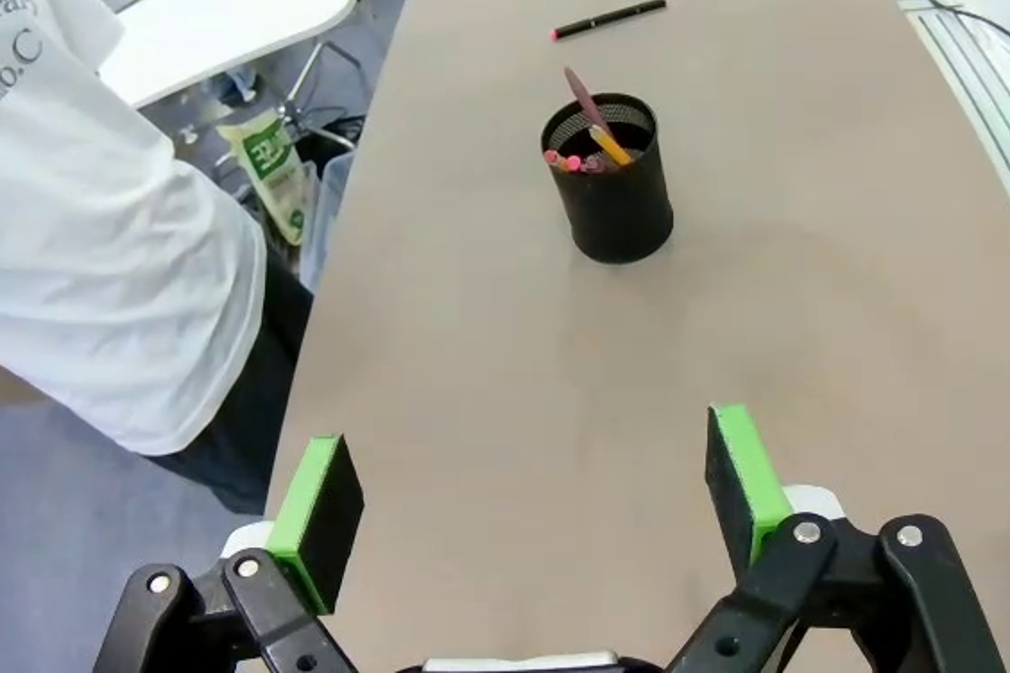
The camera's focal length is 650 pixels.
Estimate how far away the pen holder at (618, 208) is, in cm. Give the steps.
Physical size: about 7.2 cm
Opposite edges: (560, 196), (660, 162)
Size in pixels = sqrt((660 - 560)^2 + (196 - 162)^2) = 106 px
Distance from the camera = focal length * physical size / size in pixels = 650 * 7.2 / 106 = 44.2 cm
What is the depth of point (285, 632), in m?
0.079
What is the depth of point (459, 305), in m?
0.512
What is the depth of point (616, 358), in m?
0.445
